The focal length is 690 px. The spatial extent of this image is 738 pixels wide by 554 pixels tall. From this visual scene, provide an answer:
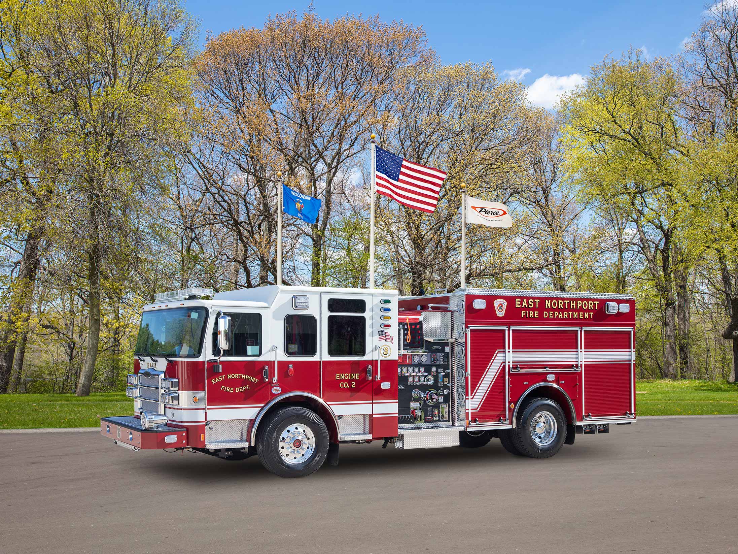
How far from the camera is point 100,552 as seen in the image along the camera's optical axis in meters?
6.37

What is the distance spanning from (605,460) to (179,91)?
22.4 m

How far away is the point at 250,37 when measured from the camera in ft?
104

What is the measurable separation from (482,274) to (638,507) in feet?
78.1

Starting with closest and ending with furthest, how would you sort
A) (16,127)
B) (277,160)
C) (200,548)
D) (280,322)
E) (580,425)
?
(200,548) → (280,322) → (580,425) → (16,127) → (277,160)

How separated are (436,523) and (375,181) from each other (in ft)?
31.9

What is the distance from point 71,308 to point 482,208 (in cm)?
2202

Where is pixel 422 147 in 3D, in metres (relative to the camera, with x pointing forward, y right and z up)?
(34.01, 2.63, 6.36)

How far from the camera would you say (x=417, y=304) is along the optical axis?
13.0m

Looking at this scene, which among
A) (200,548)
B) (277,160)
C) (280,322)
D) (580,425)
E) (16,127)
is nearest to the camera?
(200,548)

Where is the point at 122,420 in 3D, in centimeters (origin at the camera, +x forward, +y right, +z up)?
(1036, -370, -216)

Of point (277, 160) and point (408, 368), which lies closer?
point (408, 368)

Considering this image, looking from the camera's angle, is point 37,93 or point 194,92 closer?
point 37,93

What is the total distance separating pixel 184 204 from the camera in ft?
106

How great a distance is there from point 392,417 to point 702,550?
16.8 ft

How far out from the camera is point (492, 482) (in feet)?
33.0

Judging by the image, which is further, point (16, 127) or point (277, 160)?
point (277, 160)

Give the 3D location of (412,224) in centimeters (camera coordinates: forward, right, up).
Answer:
(3177, 201, 240)

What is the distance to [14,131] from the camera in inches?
937

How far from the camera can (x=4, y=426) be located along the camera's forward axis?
15.8 meters

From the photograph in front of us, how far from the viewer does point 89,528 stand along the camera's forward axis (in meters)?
7.28

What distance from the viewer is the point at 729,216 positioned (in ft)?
102

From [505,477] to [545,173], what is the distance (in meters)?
35.4
